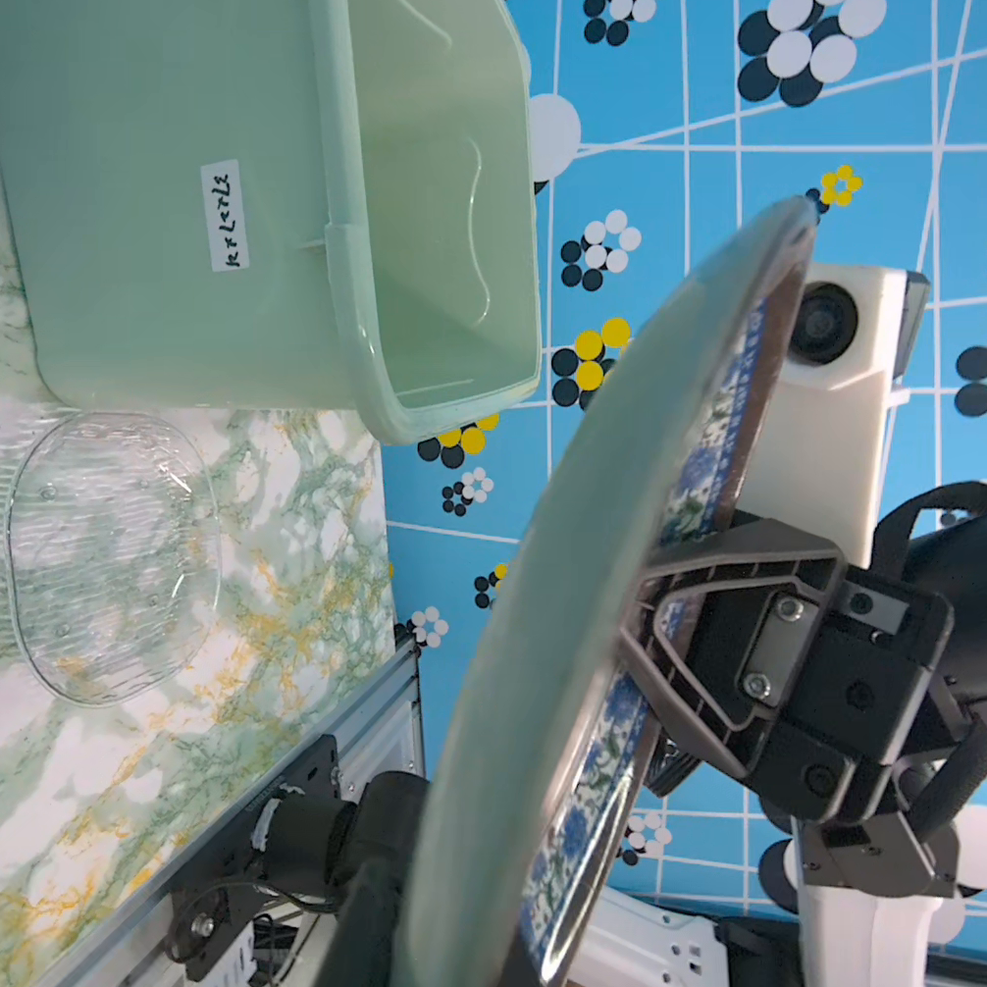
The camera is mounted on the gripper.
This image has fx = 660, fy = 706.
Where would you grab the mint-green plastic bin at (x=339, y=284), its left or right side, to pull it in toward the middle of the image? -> right
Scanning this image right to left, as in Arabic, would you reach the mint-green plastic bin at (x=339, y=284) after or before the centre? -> after
